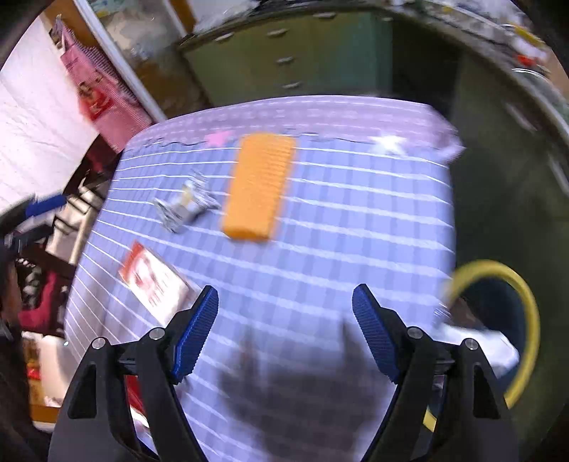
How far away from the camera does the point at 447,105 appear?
1.739 ft

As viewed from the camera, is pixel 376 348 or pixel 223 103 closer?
pixel 376 348

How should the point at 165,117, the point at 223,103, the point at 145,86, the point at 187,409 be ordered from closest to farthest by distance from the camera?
the point at 187,409 → the point at 145,86 → the point at 165,117 → the point at 223,103

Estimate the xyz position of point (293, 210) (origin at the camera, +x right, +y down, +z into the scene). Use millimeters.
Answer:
(12, -27, 240)

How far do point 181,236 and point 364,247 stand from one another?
0.729 ft

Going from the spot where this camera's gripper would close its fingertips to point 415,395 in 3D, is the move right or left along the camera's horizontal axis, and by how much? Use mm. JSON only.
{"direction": "right", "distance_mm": 39}

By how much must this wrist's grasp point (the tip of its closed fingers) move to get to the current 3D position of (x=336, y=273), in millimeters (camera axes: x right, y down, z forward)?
(50, 0, 70)

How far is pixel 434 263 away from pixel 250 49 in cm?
155.3

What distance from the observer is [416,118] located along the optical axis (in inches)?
9.13

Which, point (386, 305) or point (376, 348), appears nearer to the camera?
point (376, 348)

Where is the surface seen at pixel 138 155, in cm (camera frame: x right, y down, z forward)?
(-33.2, -18.2, 40.2)

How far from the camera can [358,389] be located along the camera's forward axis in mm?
148

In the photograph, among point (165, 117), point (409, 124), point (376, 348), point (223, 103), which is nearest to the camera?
point (376, 348)

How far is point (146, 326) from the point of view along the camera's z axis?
0.736 ft

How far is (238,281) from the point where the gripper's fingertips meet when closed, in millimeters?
104

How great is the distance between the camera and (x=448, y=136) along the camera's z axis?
0.868 feet

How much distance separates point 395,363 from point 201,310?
0.083 metres

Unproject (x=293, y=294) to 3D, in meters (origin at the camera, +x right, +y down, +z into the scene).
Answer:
(0.011, 0.056, 0.202)

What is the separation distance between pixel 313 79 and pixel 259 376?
1.667 m

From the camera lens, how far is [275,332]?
190mm

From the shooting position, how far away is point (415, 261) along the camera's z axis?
183 millimetres

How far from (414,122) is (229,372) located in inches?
14.85

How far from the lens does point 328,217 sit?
227 mm

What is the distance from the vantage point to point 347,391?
0.492ft

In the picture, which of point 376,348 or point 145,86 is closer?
point 376,348

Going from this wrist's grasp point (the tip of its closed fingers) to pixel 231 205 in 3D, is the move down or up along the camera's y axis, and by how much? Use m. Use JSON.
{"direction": "up", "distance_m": 0.068}

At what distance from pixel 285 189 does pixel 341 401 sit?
0.761ft
